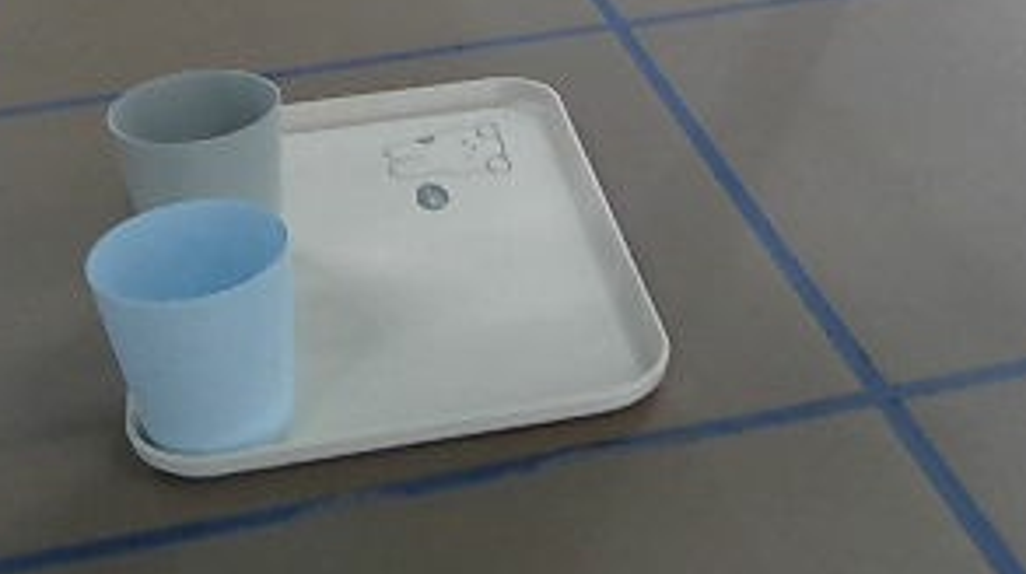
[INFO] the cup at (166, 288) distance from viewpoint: 64.9 centimeters
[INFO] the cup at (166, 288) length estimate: 10.0 centimeters
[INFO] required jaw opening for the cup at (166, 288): 6.8 centimeters
